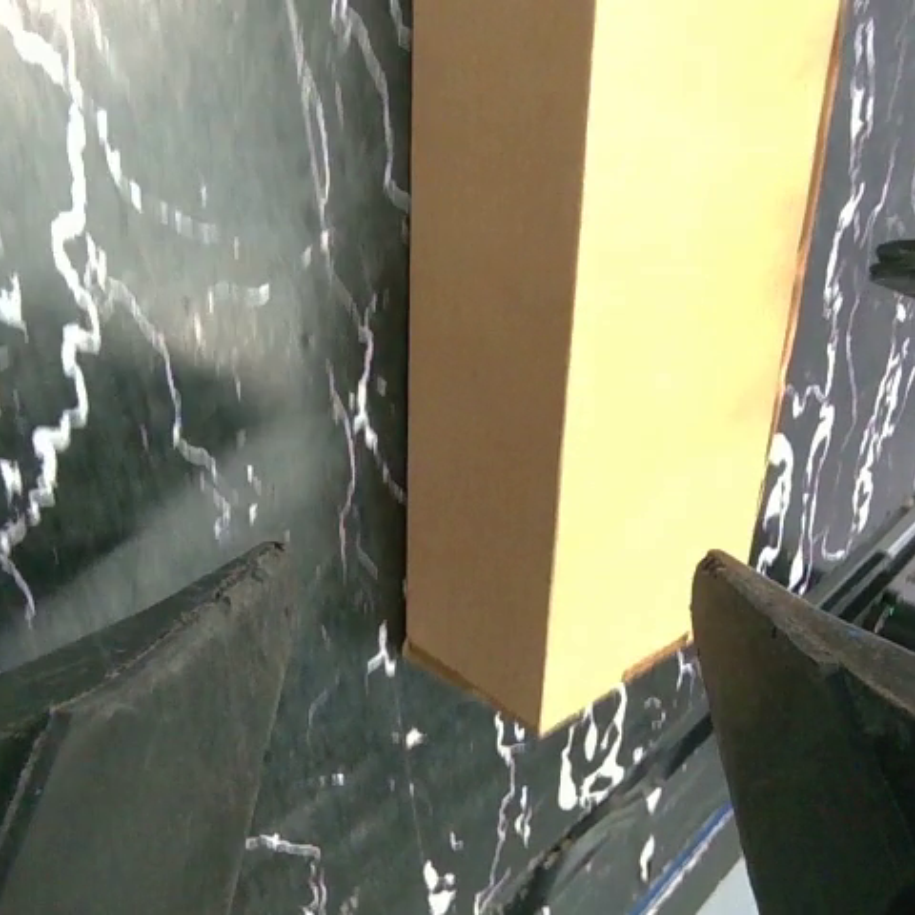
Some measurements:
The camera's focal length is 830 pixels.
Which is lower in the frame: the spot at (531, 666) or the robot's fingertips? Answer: the spot at (531, 666)
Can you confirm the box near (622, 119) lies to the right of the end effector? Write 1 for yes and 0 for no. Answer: 1
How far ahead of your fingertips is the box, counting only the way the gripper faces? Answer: 6.3 cm
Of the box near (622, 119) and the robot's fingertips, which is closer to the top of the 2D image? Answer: the box near (622, 119)
